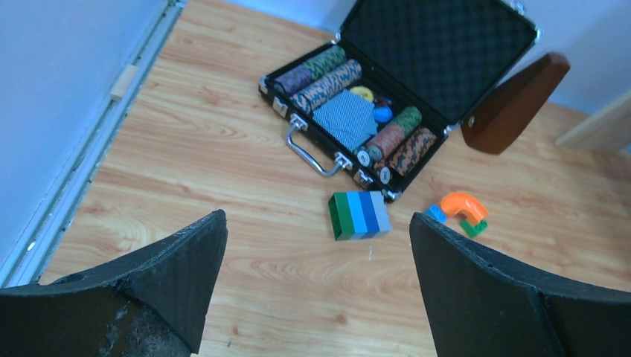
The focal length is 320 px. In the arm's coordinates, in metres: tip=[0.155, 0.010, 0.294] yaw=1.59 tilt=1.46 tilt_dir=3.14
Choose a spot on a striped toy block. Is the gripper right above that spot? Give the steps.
Striped toy block: pixel (360, 221)
Going straight down, the gripper lands at: (255, 320)
Gap right in the picture ≈ 0.129 m
Gap up in the picture ≈ 0.133 m
Picture right, in the arm's axes = (cos(yaw), sin(yaw)) = (cos(1.59), sin(1.59)) = (-0.019, 1.000)
Picture up, in the arm's axes = (-sin(yaw), cos(yaw)) = (-1.000, -0.019)
Move = gap right * picture right + gap up * picture up = 0.129 * (-0.019, 1.000) + 0.133 * (-1.000, -0.019) = (-0.135, 0.126) m
New position = tip + move = (0.155, 0.010) + (-0.135, 0.126) = (0.020, 0.136) m
Length of the move = sqrt((-0.135)^2 + 0.126^2) = 0.185 m
Lined up (within 0.02 m)? 0.185 >= 0.02, so no
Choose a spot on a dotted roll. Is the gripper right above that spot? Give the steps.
Dotted roll: pixel (309, 98)
Going straight down, the gripper lands at: (255, 320)
Gap right in the picture ≈ 0.044 m
Gap up in the picture ≈ 0.334 m
Picture right, in the arm's axes = (cos(yaw), sin(yaw)) = (cos(1.59), sin(1.59)) = (-0.019, 1.000)
Picture up, in the arm's axes = (-sin(yaw), cos(yaw)) = (-1.000, -0.019)
Move = gap right * picture right + gap up * picture up = 0.044 * (-0.019, 1.000) + 0.334 * (-1.000, -0.019) = (-0.335, 0.038) m
New position = tip + move = (0.155, 0.010) + (-0.335, 0.038) = (-0.180, 0.048) m
Length of the move = sqrt((-0.335)^2 + 0.038^2) = 0.337 m
Lined up (within 0.02 m)? 0.337 >= 0.02, so no
